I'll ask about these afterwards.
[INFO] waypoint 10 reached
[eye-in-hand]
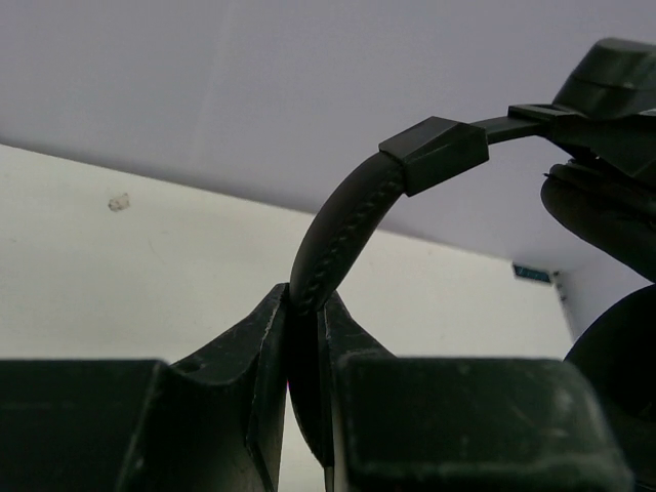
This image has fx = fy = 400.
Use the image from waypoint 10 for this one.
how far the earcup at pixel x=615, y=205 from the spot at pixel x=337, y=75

roughly 37.4 cm

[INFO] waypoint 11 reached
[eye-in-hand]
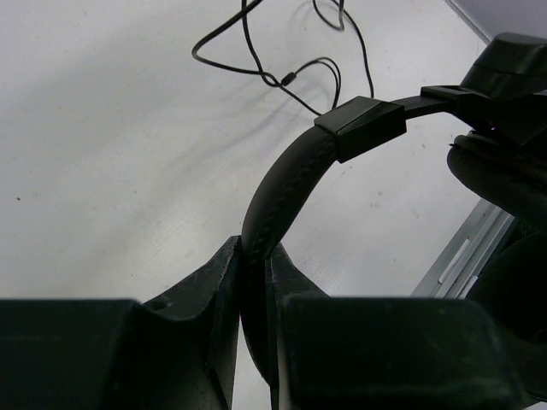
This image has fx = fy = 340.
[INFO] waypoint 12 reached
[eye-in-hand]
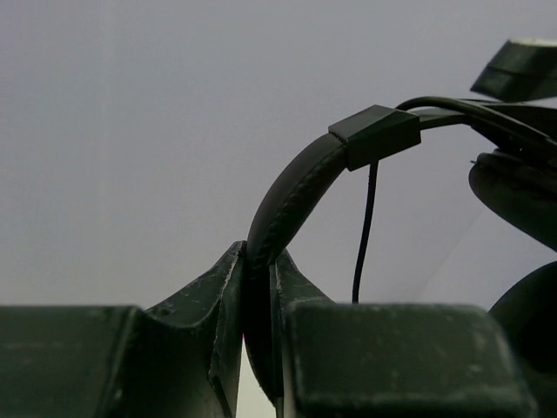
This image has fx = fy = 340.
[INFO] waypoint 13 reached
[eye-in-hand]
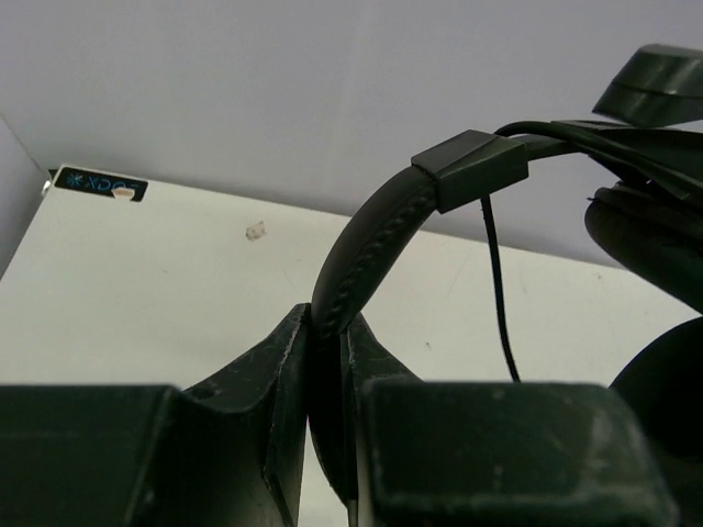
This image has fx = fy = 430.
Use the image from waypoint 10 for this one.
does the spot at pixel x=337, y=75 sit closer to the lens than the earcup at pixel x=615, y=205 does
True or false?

false

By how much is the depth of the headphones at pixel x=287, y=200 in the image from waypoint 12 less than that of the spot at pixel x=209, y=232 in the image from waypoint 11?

23.6 cm

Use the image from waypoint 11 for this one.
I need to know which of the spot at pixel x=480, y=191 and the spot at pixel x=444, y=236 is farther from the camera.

the spot at pixel x=444, y=236

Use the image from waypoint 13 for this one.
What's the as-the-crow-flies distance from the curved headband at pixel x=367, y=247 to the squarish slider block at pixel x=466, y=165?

roughly 3.2 cm

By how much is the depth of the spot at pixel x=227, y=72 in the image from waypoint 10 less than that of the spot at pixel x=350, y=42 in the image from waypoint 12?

8.3 cm

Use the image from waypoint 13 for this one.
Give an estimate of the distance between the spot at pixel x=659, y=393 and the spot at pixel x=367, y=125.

roughly 38.6 cm

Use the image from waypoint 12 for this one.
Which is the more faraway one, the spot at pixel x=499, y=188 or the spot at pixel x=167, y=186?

the spot at pixel x=167, y=186

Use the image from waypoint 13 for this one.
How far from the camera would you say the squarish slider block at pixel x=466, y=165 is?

roughly 10.6 cm

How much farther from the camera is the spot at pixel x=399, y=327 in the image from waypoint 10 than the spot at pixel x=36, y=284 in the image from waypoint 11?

32.2 cm

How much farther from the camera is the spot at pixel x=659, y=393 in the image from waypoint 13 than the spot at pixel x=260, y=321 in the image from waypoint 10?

4.2 cm

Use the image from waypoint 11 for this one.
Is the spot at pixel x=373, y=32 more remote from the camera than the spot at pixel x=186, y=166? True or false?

true

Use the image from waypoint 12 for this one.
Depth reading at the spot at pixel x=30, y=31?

roughly 39.9 cm

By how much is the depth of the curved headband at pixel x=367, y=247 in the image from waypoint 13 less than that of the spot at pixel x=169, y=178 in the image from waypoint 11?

23.8 cm

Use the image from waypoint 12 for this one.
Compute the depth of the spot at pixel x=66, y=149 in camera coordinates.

roughly 48.3 cm

